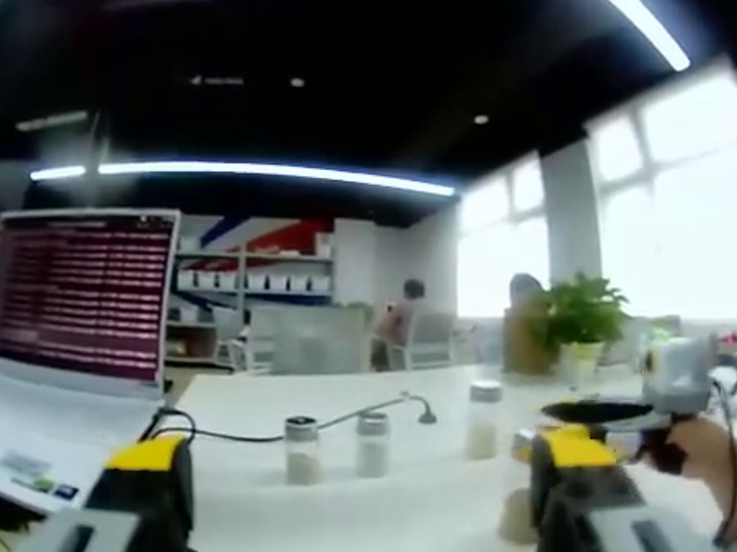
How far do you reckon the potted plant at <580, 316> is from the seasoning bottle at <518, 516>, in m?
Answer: It comes to 0.884 m.
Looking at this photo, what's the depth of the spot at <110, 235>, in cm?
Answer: Estimated at 36.0 cm.
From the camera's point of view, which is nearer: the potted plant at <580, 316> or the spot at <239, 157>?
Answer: The potted plant at <580, 316> is in front.
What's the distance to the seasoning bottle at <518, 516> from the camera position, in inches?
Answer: Somewhere near 9.9 in.
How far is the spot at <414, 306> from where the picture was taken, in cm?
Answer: The spot at <414, 306> sits about 297.6 cm away.
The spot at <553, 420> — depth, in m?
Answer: Depth: 0.284 m.
